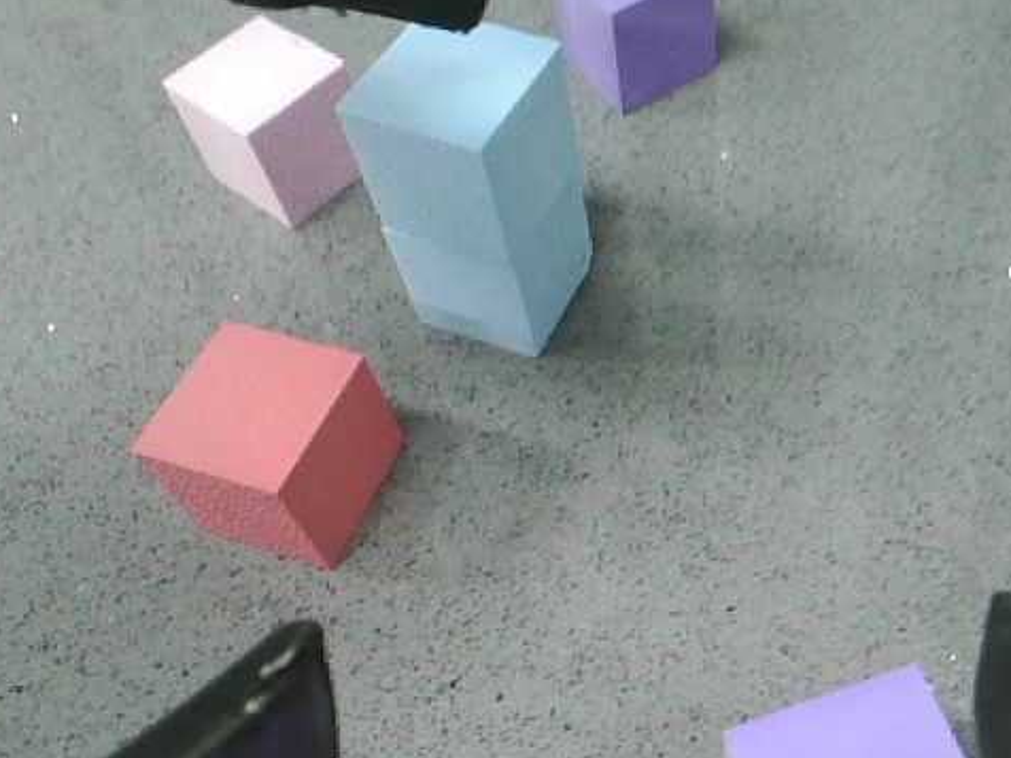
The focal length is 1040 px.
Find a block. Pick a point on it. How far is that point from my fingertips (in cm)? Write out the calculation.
Where the fingertips would meet: pixel (672, 687), depth: about 11.7 cm
Block: pixel (277, 440), depth: about 36.8 cm
Forward = object depth - fingertip depth = 36.8 - 11.7 = 25.1 cm
Right of the fingertips: about -13.2 cm
Down from the fingertips: about -1.8 cm
Straight-line distance = sqrt(forward^2 + right^2 + down^2) = sqrt(25.1^2 + (-13.2)^2 + (-1.8)^2) = 28.4 cm
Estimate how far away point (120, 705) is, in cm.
38.1
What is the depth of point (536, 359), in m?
0.46
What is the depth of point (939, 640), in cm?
37.3
